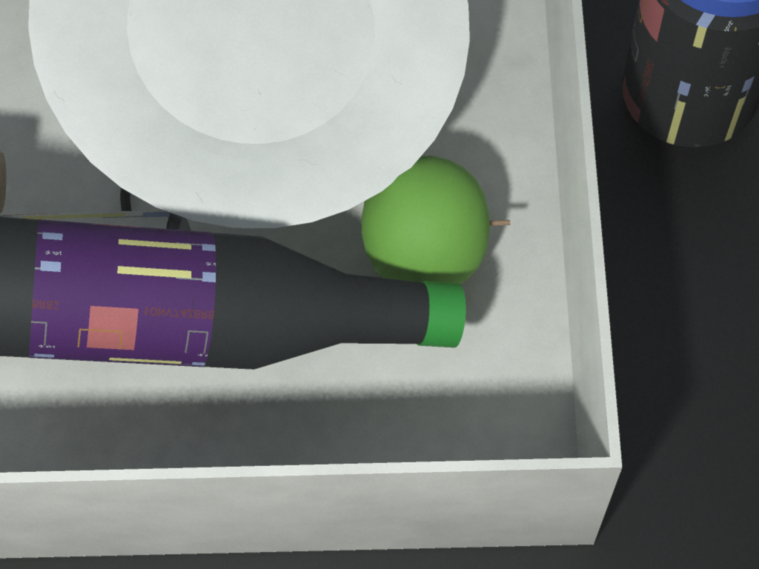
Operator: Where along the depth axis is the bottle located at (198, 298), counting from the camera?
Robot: 607 mm
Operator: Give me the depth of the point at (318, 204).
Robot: 674 mm
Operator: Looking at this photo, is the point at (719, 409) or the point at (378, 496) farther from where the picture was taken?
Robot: the point at (719, 409)
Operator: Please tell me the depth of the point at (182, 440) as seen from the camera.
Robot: 697 mm
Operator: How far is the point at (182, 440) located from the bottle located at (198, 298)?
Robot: 115 mm
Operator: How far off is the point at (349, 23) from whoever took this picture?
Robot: 708 mm
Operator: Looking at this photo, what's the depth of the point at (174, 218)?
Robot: 681 mm
